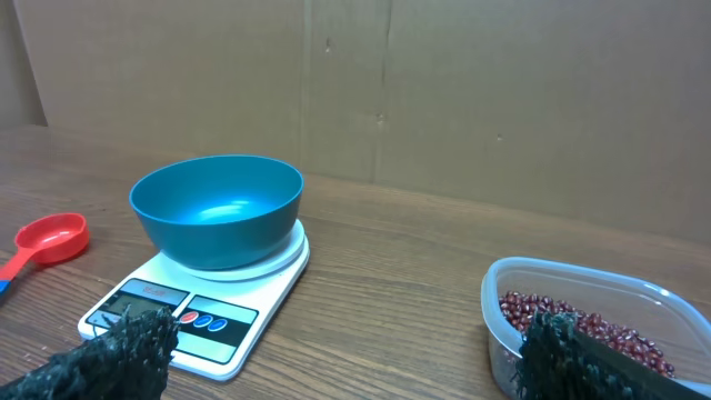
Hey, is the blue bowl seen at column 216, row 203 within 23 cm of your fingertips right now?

No.

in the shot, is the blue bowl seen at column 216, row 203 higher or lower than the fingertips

Higher.

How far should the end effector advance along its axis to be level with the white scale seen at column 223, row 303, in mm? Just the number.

187

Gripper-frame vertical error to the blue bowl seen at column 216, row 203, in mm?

119 down

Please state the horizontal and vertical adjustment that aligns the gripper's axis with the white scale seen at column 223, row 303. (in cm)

11.9 to the left / 15.3 down

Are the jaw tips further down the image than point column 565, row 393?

No.

